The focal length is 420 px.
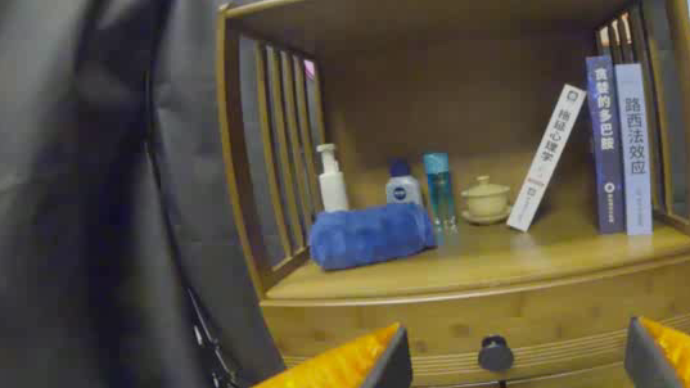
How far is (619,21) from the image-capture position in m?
0.510

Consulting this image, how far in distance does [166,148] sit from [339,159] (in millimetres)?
403

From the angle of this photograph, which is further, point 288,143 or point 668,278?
point 288,143

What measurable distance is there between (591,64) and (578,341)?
1.367ft

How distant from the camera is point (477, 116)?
2.462 feet

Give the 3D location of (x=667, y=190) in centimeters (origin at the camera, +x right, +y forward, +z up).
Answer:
(42.4, 44.2, 0.0)

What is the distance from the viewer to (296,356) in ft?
1.695

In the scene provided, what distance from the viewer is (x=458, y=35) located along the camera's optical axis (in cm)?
68.2

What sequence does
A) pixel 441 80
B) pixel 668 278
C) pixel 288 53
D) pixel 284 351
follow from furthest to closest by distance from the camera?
pixel 441 80
pixel 288 53
pixel 284 351
pixel 668 278

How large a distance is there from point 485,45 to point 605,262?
0.533 metres

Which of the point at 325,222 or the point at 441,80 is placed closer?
the point at 325,222

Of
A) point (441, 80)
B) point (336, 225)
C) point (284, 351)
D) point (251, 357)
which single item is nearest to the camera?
point (284, 351)

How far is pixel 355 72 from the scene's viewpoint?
80.7cm

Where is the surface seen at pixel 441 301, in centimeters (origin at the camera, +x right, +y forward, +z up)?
(9.9, 44.4, -13.6)

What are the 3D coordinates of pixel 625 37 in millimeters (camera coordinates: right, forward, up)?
(413, 502, 285)

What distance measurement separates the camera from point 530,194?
582 millimetres

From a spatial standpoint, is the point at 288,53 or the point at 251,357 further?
the point at 251,357

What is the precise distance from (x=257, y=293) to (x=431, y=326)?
0.735 feet

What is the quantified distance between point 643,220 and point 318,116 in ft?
2.002

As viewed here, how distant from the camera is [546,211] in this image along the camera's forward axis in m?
0.688

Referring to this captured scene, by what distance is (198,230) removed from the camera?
2.953ft

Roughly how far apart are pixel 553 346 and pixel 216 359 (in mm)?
856

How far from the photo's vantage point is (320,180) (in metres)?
0.755
